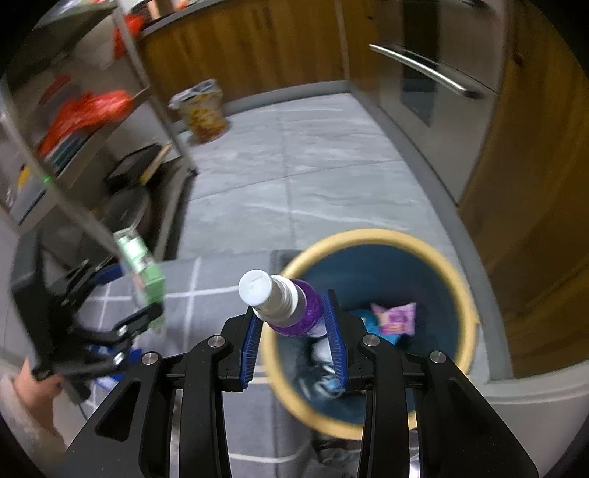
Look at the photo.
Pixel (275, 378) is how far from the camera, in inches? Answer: 8.4
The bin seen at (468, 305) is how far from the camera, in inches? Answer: 8.2
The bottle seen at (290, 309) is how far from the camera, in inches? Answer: 4.0
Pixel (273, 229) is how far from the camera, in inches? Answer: 26.3
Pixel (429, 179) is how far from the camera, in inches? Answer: 23.2
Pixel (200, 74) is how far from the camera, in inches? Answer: 37.5
